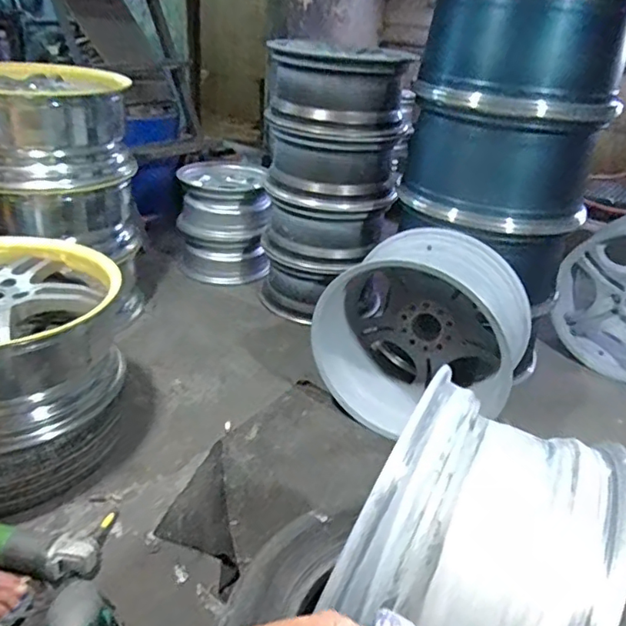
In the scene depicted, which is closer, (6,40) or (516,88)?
(516,88)

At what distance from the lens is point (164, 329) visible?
5.507 ft

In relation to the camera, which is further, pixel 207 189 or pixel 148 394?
pixel 207 189

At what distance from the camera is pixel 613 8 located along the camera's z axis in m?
1.134

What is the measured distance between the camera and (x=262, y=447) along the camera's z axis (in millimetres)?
1266

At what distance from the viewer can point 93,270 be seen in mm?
1263

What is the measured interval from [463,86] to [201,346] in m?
0.974

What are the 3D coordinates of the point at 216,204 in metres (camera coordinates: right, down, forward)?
(-0.344, -0.388, 1.950)

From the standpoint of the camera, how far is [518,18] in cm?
117.3

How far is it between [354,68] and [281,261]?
63.7cm

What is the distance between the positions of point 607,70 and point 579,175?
228 mm

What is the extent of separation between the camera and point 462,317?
1300 millimetres

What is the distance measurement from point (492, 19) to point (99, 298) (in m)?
1.033

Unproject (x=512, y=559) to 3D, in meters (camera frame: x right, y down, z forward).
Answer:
(0.175, 0.216, 0.480)

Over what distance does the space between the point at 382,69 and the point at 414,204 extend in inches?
14.10

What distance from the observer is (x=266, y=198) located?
6.181 ft

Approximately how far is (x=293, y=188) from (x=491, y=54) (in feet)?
2.165

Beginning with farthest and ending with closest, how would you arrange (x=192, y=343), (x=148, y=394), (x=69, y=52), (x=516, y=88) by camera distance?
(x=69, y=52)
(x=192, y=343)
(x=148, y=394)
(x=516, y=88)

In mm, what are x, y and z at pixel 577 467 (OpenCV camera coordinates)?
(263, 153, 544)

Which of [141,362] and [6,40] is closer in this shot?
[141,362]

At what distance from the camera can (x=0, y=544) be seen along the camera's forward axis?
940 millimetres

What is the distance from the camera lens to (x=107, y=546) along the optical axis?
1.009 metres

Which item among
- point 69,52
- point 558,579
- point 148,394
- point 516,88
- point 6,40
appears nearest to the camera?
point 558,579
